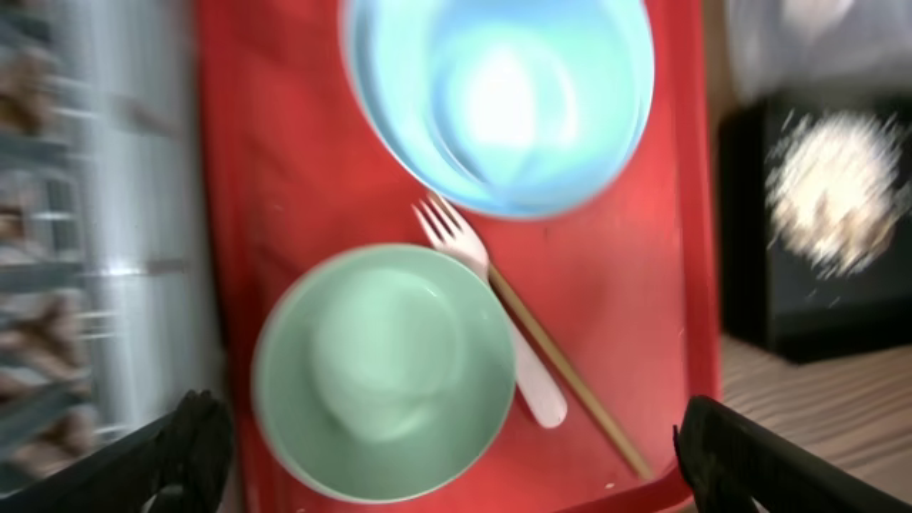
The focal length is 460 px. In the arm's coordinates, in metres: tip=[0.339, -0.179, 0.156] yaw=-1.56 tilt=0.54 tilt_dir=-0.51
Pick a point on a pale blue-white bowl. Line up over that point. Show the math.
Pale blue-white bowl: pixel (502, 83)
Going straight down, the gripper lands at: (368, 321)
Offset right in the image ≈ 0.074 m
Offset up in the image ≈ 0.138 m
Image right, in the arm's axes = (cos(yaw), sin(yaw)) = (cos(-1.56), sin(-1.56)) = (0.011, -1.000)
Image up, in the arm's axes = (-sin(yaw), cos(yaw)) = (1.000, 0.011)
Move = offset right × image right + offset up × image up = 0.074 × (0.011, -1.000) + 0.138 × (1.000, 0.011) = (0.139, -0.072) m
New position = tip + move = (0.339, -0.179) + (0.139, -0.072) = (0.478, -0.251) m
Length of the move = √(0.139² + (-0.072)²) = 0.157 m
Lined up to begin with (within 0.02 m)? 0.157 ≥ 0.02, so no
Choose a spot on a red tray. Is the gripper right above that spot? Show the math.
Red tray: pixel (609, 271)
Going straight down, the gripper lands at: (368, 321)
Offset right in the image ≈ 0.153 m
Offset up in the image ≈ 0.028 m
Image right, in the arm's axes = (cos(yaw), sin(yaw)) = (cos(-1.56), sin(-1.56)) = (0.011, -1.000)
Image up, in the arm's axes = (-sin(yaw), cos(yaw)) = (1.000, 0.011)
Move = offset right × image right + offset up × image up = 0.153 × (0.011, -1.000) + 0.028 × (1.000, 0.011) = (0.030, -0.153) m
New position = tip + move = (0.339, -0.179) + (0.030, -0.153) = (0.369, -0.332) m
Length of the move = √(0.030² + (-0.153)²) = 0.156 m
Lined up (within 0.02 m)? 0.156 ≥ 0.02, so no
